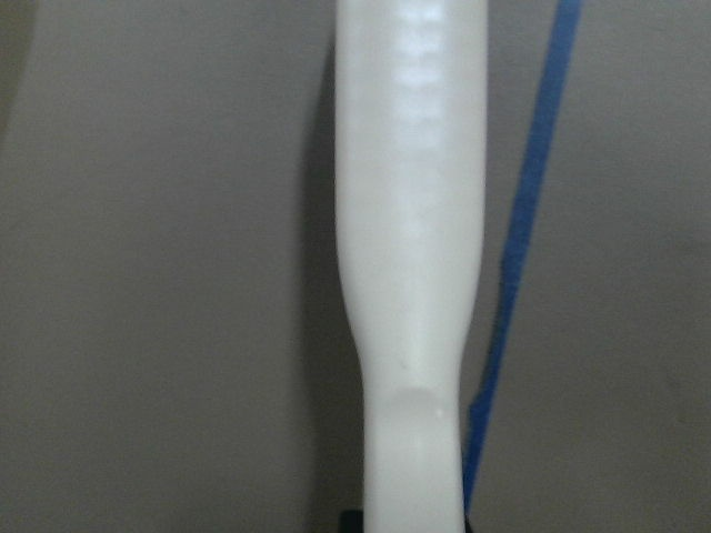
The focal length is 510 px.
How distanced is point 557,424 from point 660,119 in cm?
13.6

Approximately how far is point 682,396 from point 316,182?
18.2 cm

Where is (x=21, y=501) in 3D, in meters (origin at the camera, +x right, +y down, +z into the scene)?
(-0.167, 0.118, 0.254)

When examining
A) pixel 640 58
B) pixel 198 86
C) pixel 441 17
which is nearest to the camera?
pixel 441 17

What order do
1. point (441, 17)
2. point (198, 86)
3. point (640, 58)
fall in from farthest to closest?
point (198, 86)
point (640, 58)
point (441, 17)

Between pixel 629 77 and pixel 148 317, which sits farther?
pixel 148 317

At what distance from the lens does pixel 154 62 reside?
0.238 metres

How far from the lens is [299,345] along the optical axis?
0.769 ft

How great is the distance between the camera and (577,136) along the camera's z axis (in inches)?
8.53

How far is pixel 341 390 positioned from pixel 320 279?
0.051m

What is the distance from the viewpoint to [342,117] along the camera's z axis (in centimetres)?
14.0

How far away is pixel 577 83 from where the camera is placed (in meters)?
0.216

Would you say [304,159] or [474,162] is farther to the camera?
[304,159]

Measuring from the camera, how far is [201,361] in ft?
0.788

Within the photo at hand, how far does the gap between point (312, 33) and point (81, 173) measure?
12.7 centimetres

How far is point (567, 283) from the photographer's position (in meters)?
0.219

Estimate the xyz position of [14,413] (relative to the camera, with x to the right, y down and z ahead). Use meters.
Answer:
(-0.169, 0.074, 0.253)

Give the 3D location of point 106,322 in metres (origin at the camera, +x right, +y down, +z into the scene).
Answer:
(-0.120, 0.028, 0.245)

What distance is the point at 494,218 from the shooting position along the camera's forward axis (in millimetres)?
222

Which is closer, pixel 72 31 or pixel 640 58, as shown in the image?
pixel 640 58

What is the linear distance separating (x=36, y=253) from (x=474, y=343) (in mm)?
212

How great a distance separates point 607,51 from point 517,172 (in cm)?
6.1

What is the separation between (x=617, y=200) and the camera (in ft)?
0.708
